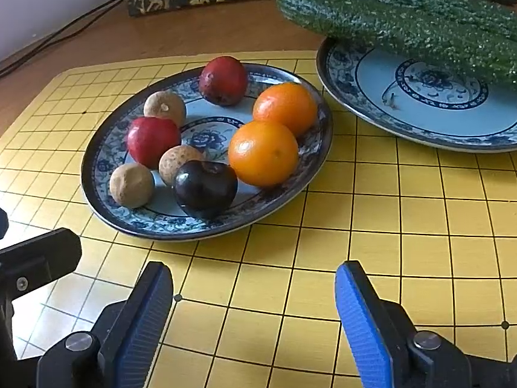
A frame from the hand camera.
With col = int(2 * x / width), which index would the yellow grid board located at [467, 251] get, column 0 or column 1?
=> column 1
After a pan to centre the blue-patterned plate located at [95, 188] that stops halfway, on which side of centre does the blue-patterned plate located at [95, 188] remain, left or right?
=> left
